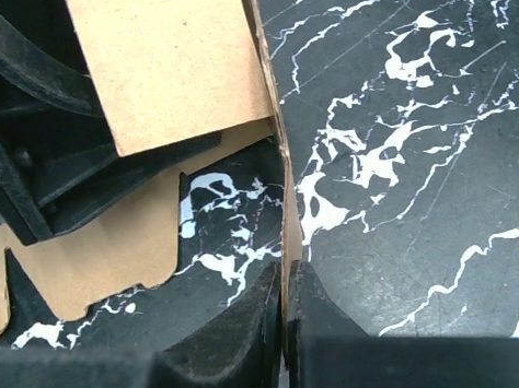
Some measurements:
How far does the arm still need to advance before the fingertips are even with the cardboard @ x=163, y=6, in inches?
~2.0in
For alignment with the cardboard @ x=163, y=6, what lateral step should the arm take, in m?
0.034m to the left
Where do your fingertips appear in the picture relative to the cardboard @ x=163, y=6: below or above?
below
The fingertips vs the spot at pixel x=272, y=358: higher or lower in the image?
higher
